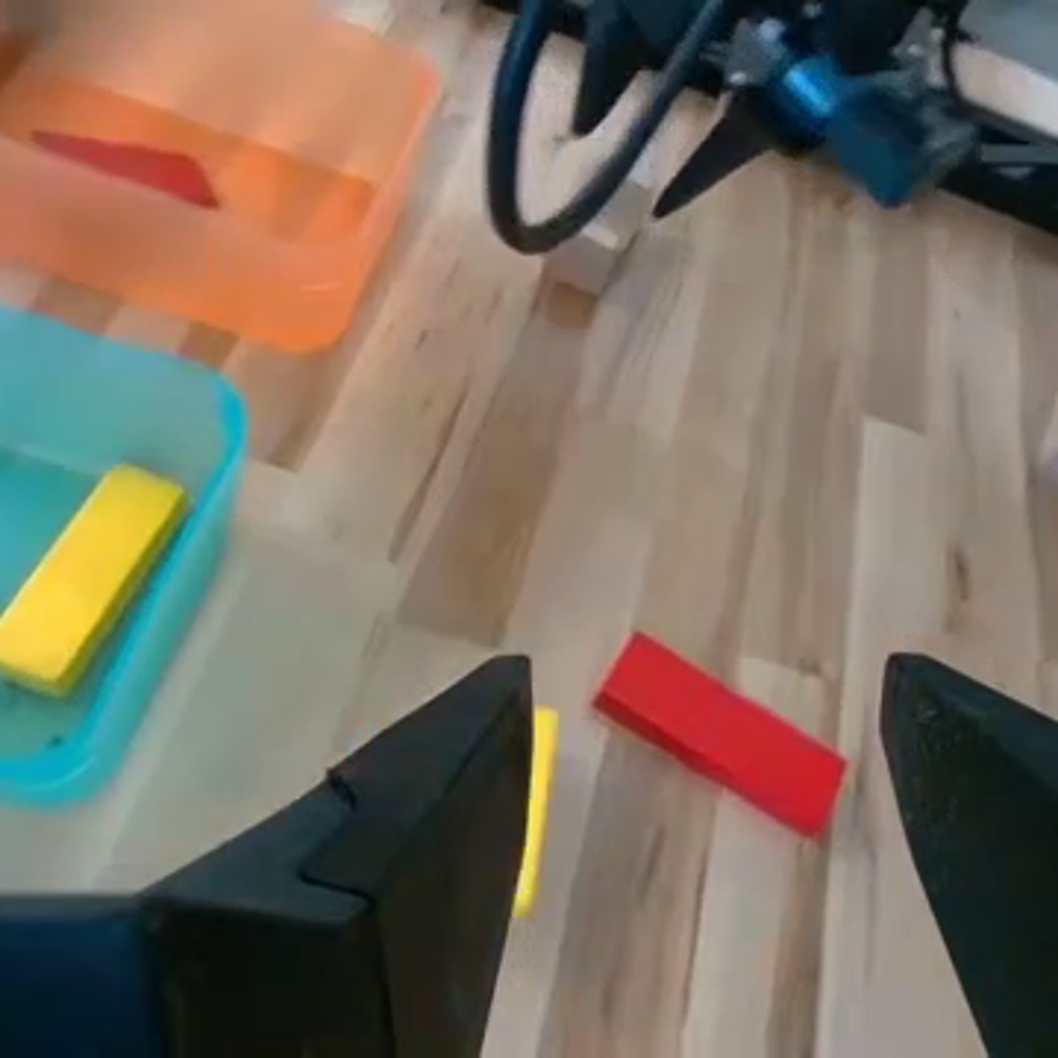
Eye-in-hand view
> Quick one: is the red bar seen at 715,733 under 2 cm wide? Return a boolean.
False
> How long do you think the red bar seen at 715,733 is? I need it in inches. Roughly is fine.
4 in
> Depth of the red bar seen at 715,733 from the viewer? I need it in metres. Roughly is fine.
0.33 m
